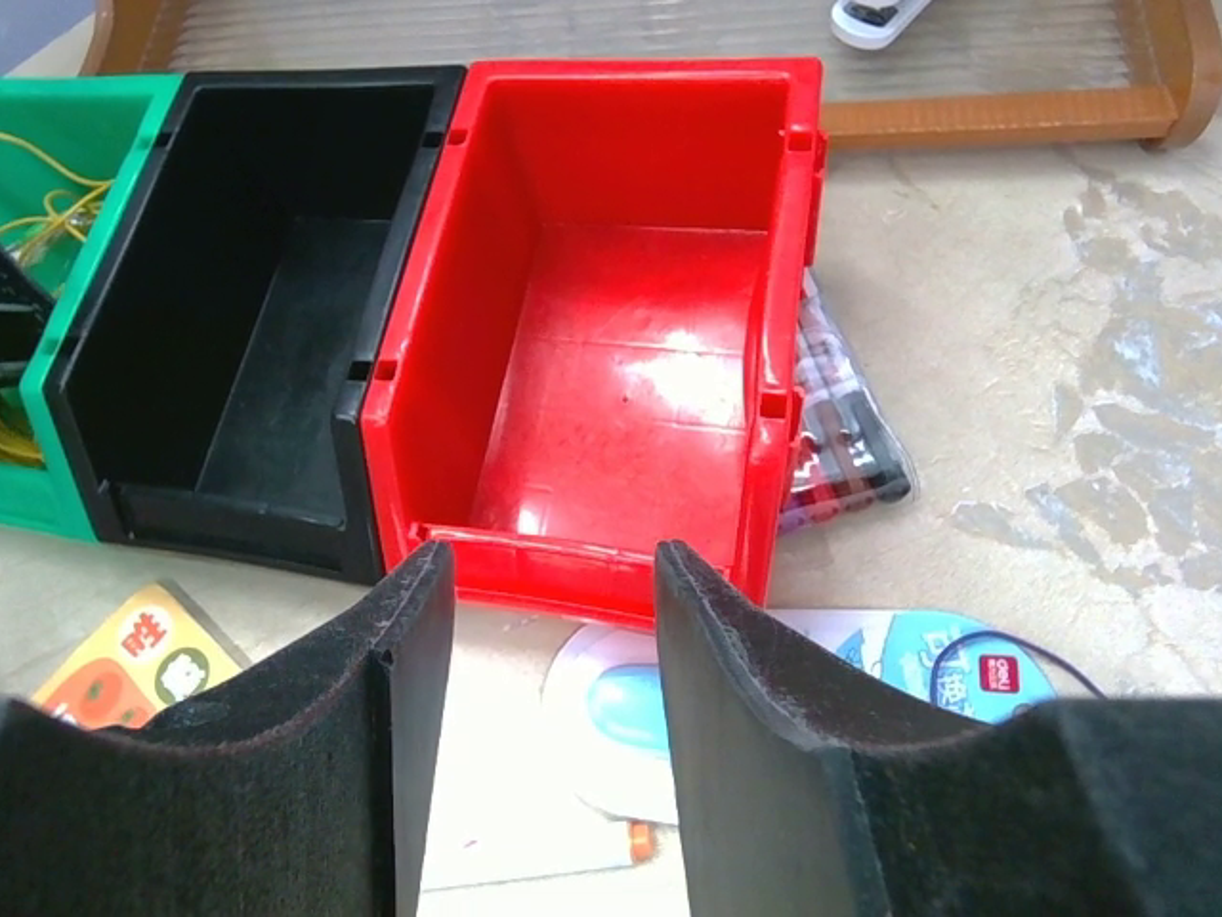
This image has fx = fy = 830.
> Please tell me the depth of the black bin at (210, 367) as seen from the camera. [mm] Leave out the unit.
341
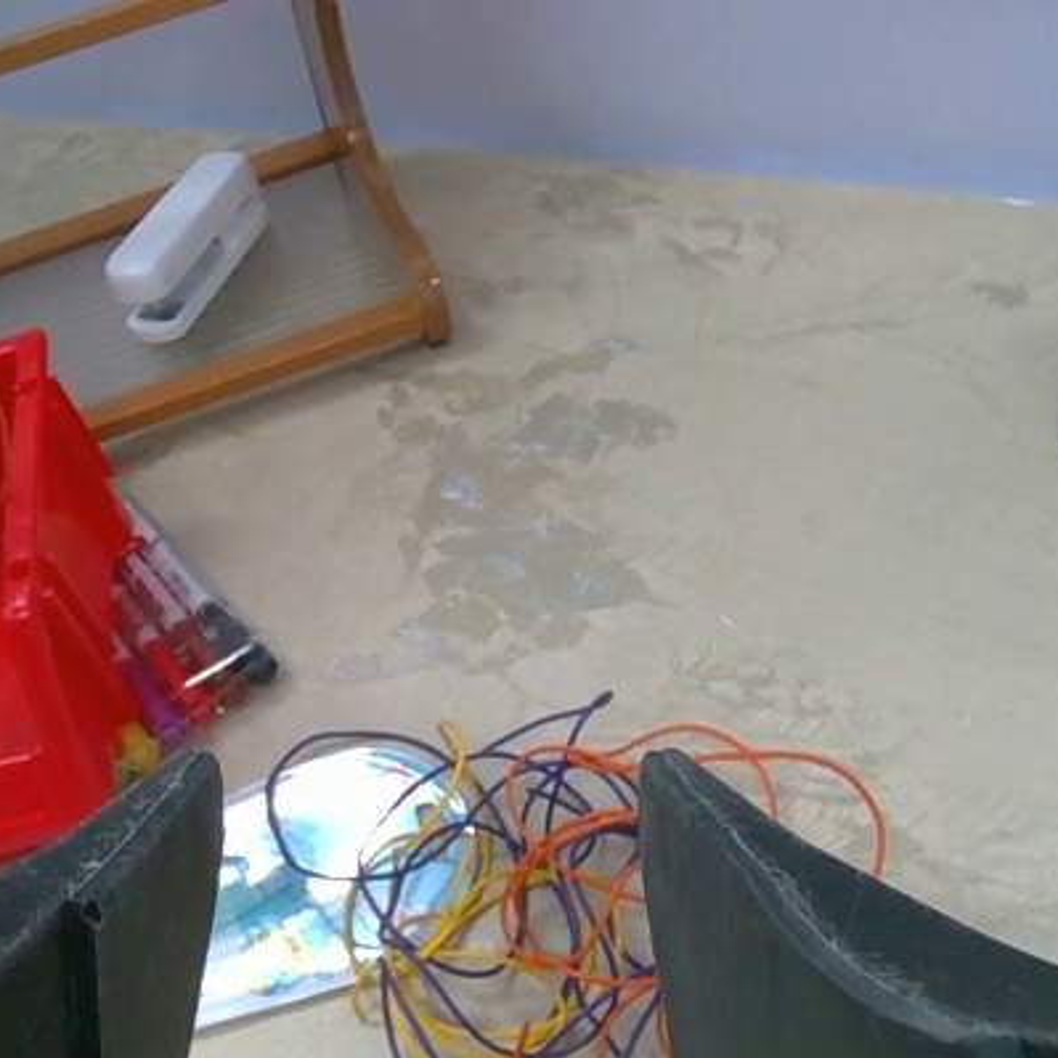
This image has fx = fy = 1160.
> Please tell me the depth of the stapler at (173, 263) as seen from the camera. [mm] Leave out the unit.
508
